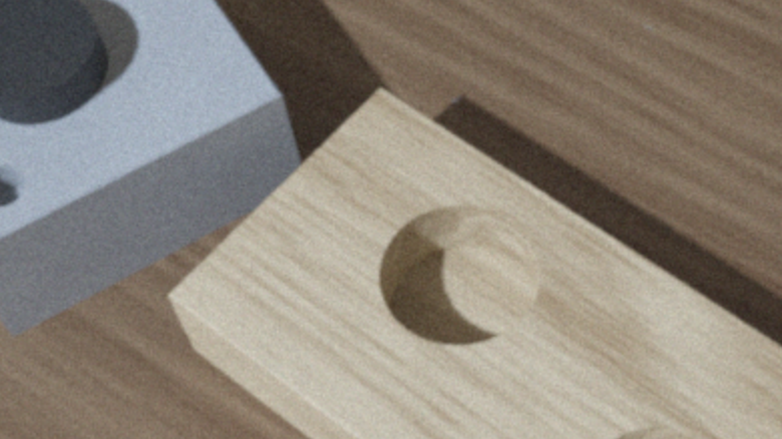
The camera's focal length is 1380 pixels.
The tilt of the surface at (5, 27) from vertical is 90 deg.
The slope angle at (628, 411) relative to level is 0 deg.
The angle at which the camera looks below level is 57 deg.
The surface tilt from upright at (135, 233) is 0 deg.
